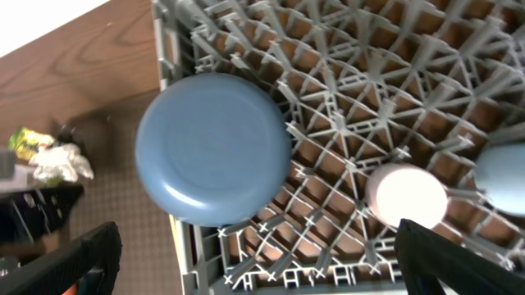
Tell me the sideways offset of the blue plate @ (212,147) relative to the end effector. (Unit: inches) Digits only. Use signs: + is right.
=> -2.2
What's the z-distance of the blue plate @ (212,147) from the camera? (Unit: inches) Digits only.
=> 11.9
